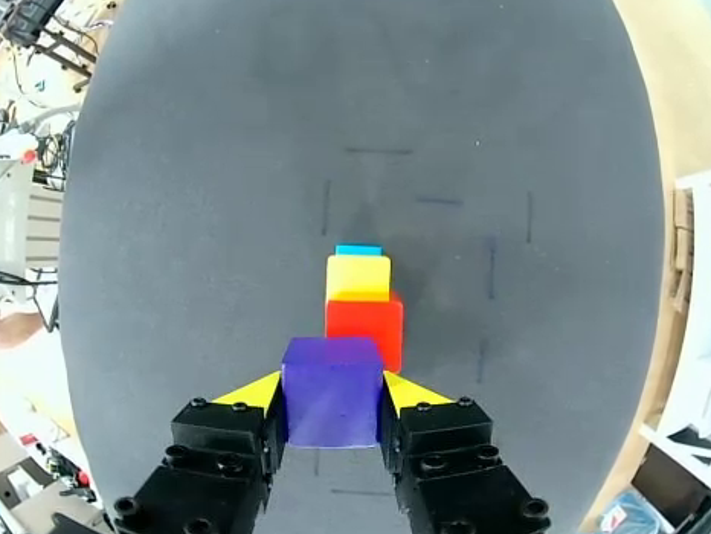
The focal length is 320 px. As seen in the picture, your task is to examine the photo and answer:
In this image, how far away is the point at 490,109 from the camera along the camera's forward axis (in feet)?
0.738

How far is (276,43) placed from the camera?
238 millimetres

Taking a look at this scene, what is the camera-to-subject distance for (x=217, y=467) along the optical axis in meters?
0.061

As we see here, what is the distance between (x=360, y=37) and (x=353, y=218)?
0.166 meters

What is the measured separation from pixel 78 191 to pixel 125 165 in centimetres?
9.0

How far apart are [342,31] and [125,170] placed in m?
0.250

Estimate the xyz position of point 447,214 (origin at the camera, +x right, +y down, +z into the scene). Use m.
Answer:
(0.069, -0.039, 0.233)

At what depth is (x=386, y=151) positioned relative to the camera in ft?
0.770

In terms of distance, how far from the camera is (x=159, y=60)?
0.249 meters

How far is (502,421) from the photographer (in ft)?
0.769

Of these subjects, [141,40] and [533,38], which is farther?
[141,40]

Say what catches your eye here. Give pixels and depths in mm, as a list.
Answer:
- purple cube [330,389]: 94 mm

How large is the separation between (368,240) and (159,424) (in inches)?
11.22

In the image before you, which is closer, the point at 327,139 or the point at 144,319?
the point at 327,139

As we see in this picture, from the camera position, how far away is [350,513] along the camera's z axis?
0.819 ft

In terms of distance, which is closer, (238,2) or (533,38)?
(533,38)

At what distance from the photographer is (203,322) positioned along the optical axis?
0.829 ft

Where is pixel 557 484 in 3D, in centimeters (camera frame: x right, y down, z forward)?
(21.3, 22.8, 23.0)
